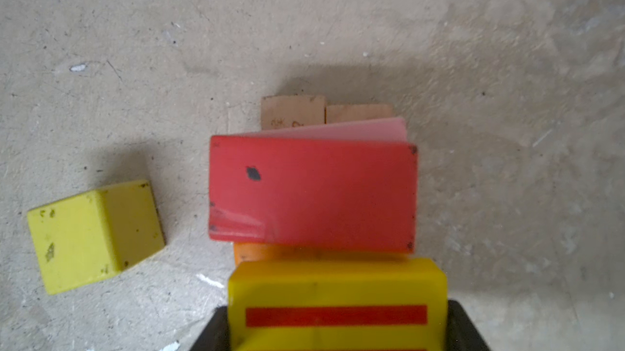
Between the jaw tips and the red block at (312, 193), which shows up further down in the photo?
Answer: The jaw tips
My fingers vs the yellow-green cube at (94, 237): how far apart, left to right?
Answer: Left 8.0 cm
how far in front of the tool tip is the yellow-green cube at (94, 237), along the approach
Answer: 2.7 cm
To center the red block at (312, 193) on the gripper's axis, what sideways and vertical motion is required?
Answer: Left 0.3 cm / up 3.2 cm
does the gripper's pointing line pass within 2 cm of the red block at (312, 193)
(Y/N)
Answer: N
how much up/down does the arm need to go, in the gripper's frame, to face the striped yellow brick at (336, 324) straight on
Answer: Up 0.9 cm
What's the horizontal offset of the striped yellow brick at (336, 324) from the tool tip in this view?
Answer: Right 0.3 cm
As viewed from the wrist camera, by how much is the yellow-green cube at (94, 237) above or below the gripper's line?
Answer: Up 0.8 cm
